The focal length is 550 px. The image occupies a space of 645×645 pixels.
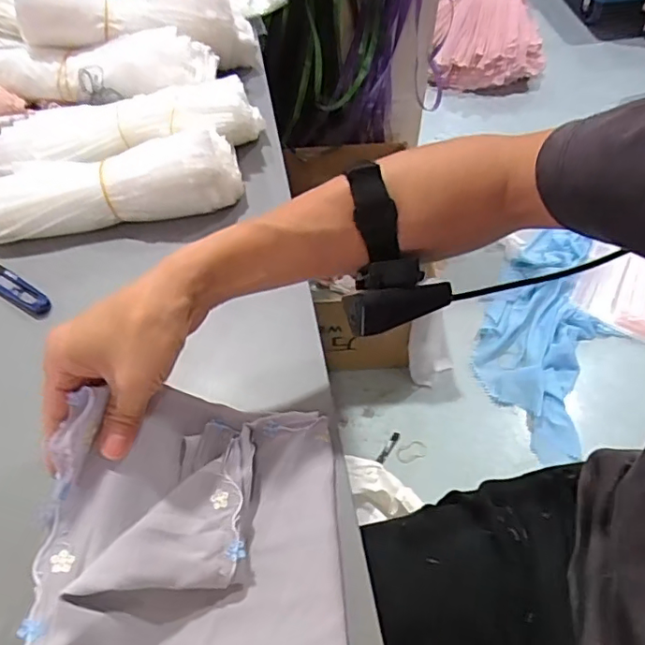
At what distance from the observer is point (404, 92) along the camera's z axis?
1190 mm

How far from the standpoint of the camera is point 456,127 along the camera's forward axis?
1.801 m

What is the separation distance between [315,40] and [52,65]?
533 mm

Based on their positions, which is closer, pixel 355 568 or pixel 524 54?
pixel 355 568

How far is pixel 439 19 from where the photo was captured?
1.793 metres

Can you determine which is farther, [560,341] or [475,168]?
[560,341]

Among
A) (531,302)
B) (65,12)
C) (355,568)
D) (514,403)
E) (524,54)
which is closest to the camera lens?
(355,568)

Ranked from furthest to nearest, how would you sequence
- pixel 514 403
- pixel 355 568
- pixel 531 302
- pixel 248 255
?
pixel 531 302, pixel 514 403, pixel 355 568, pixel 248 255

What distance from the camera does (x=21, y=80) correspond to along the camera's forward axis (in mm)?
625

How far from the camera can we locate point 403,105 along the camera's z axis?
4.007 feet

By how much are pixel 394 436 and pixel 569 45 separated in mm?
1696

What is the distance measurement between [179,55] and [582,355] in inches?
42.02

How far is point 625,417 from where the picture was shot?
1.170m

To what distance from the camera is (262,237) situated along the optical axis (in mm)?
339

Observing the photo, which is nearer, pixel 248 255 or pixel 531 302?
pixel 248 255

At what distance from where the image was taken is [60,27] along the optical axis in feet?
2.026

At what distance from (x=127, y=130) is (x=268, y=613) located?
1.568 ft

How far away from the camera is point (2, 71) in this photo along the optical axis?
622mm

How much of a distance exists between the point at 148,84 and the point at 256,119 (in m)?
0.125

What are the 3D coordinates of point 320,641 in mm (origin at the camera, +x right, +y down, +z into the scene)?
(-1, 202, 345)

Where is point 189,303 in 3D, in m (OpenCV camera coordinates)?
(-0.080, -0.011, 0.332)

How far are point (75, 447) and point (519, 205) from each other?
318mm

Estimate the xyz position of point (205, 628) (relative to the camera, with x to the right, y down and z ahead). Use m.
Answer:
(-0.075, 0.198, 0.352)
